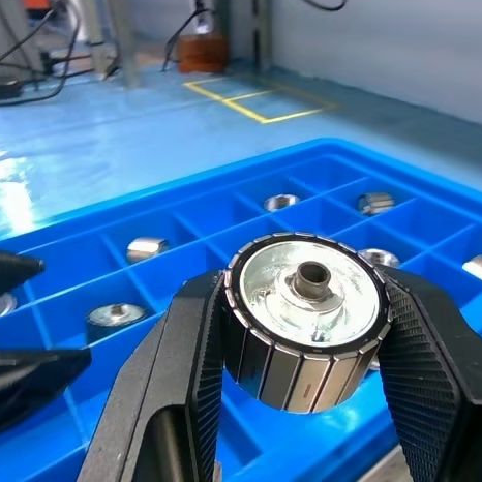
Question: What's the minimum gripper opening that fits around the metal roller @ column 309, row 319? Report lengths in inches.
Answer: ~1.3 inches

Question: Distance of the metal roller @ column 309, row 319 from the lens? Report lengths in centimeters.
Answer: ~8.2 centimeters

